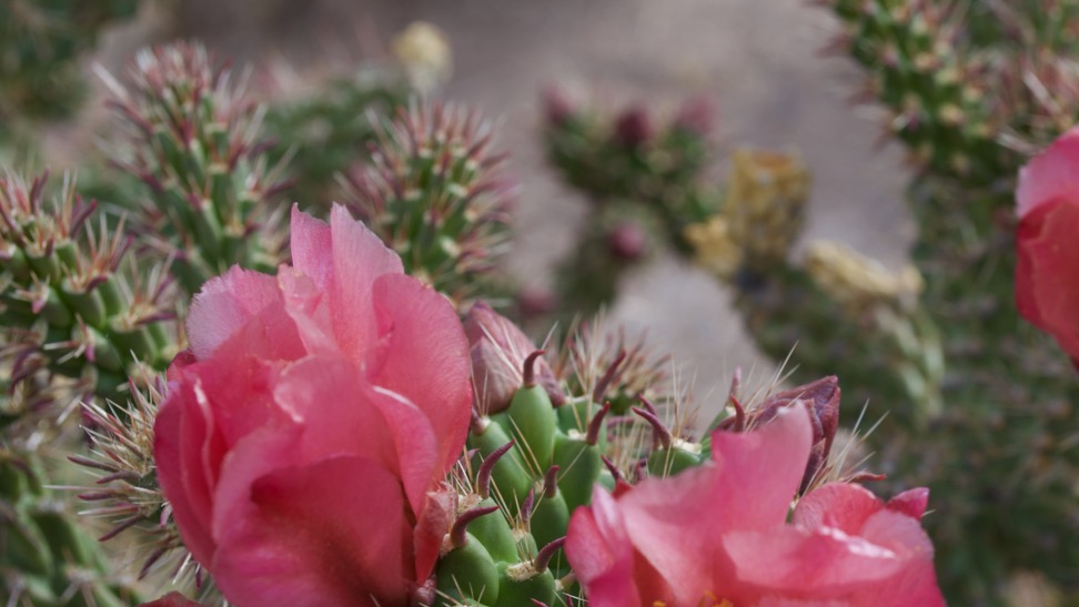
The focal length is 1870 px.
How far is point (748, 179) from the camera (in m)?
0.502
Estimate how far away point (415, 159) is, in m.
0.402
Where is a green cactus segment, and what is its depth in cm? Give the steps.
Pixel: (199, 165)
Edges: (162, 46), (233, 264)
Size in pixels = √((233 - 162)² + (264 - 46)²) = 229 px
Physical size ≈ 4.9 cm
Distance = focal length × physical size / size in pixels = 1870 × 4.9 / 229 = 40.0 cm
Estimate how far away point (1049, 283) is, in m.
0.355
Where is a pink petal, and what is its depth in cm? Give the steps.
Pixel: (319, 543)
Edges: (217, 553), (410, 535)
Size in pixels = √((410 - 217)² + (553 - 535)²) = 194 px
Physical size ≈ 2.8 cm
Distance = focal length × physical size / size in pixels = 1870 × 2.8 / 194 = 27.0 cm
